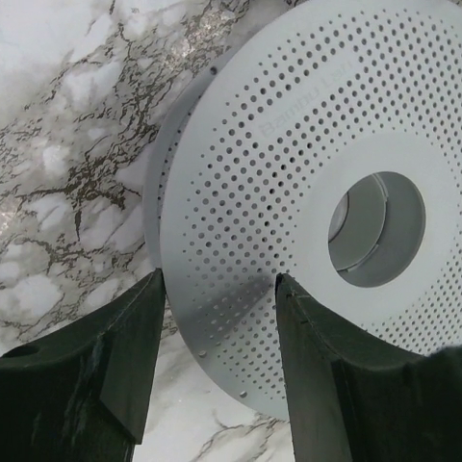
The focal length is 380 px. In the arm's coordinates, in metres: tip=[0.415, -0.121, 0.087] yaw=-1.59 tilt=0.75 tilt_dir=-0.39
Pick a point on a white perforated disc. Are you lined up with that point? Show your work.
White perforated disc: at (397, 93)
Spot straight below the gripper: (220, 283)
Error right in the picture ≈ 0.076 m
Error up in the picture ≈ 0.074 m
Picture right, in the arm's axes = (cos(yaw), sin(yaw)) = (cos(-1.59), sin(-1.59)) = (-0.019, -1.000)
Picture up, in the arm's axes = (-sin(yaw), cos(yaw)) = (1.000, -0.019)
Move = error right * picture right + error up * picture up = 0.076 * (-0.019, -1.000) + 0.074 * (1.000, -0.019) = (0.073, -0.077) m
New position = tip + move = (0.415, -0.121) + (0.073, -0.077) = (0.488, -0.198) m
Length of the move = sqrt(0.073^2 + (-0.077)^2) = 0.106 m
Lined up (within 0.02 m)? 0.106 >= 0.02, so no
